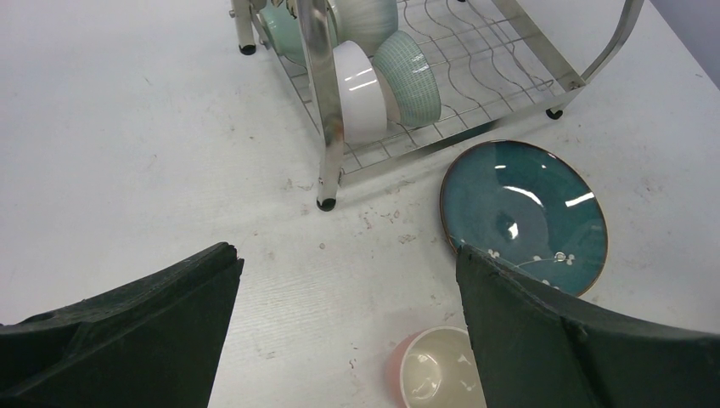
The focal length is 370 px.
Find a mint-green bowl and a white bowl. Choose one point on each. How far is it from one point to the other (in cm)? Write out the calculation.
Mint-green bowl: pixel (401, 65), depth: about 38.1 cm
White bowl: pixel (361, 93), depth: about 35.3 cm
Gap in the image plane: about 5.6 cm
Depth gap = 38.1 - 35.3 = 2.8 cm
Distance = sqrt(gap in the image plane^2 + depth gap^2) = sqrt(5.6^2 + 2.8^2) = 6.3 cm
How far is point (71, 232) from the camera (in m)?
0.391
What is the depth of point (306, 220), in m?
0.433
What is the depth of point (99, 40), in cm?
49.3
